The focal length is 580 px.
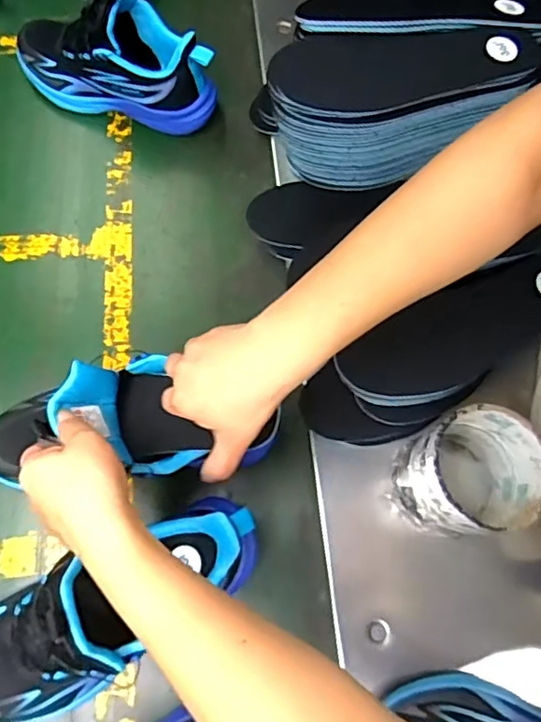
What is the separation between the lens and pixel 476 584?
0.645 m

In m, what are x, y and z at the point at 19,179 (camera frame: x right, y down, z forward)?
(-0.285, -0.208, 0.632)

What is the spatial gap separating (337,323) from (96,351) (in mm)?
314

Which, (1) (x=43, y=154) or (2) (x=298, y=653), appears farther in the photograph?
(1) (x=43, y=154)

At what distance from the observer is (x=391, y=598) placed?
2.179ft

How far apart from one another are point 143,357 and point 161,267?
17.2 cm

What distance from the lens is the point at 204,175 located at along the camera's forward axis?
25.10 inches

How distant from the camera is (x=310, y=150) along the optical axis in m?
0.528

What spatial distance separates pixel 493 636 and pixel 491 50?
566 millimetres

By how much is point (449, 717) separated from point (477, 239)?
0.329 meters

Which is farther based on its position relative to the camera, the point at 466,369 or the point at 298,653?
the point at 466,369

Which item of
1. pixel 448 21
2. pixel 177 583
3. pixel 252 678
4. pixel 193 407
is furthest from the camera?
pixel 448 21

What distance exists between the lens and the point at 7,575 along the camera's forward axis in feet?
1.682

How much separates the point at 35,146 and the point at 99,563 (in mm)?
508

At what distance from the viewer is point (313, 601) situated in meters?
0.521

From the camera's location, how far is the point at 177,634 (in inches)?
12.04

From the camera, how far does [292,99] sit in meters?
0.473

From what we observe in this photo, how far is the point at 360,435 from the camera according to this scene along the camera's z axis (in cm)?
51.6

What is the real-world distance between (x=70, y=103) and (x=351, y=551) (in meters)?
0.604

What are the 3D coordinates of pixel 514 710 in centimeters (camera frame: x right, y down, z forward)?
(17.0, 23.9, 44.7)

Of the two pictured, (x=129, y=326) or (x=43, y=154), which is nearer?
(x=129, y=326)

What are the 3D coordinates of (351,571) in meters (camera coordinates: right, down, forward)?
(0.088, 0.224, 0.674)

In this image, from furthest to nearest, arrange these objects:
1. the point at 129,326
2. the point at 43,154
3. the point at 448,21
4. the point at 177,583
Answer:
the point at 43,154 > the point at 129,326 > the point at 448,21 > the point at 177,583
